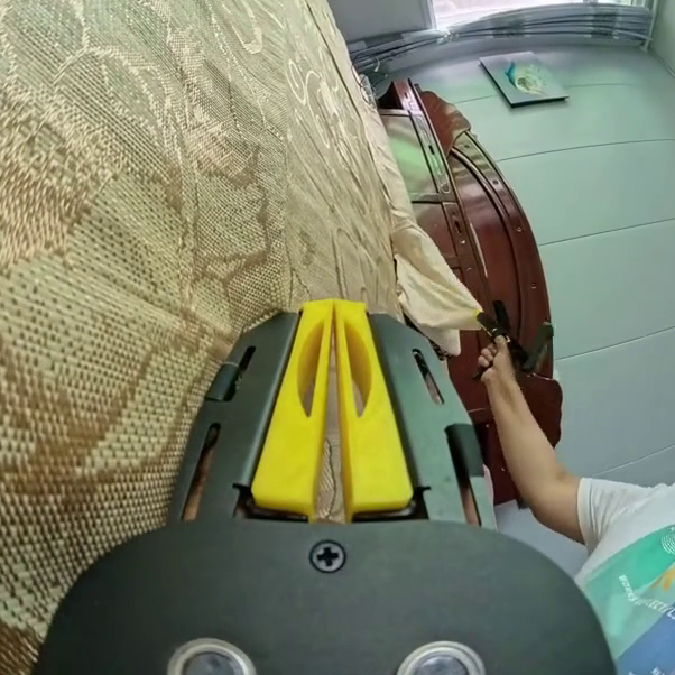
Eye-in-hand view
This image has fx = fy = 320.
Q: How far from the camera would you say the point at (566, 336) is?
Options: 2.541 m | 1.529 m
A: 2.541 m
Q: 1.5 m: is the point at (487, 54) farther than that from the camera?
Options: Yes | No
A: Yes
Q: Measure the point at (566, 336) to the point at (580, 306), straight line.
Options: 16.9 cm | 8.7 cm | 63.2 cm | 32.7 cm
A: 32.7 cm
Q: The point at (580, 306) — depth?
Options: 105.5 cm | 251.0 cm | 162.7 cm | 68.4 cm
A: 251.0 cm
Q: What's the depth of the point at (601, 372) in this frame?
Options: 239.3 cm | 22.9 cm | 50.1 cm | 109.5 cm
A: 239.3 cm
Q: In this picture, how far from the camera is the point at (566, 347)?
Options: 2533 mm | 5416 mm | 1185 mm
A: 2533 mm
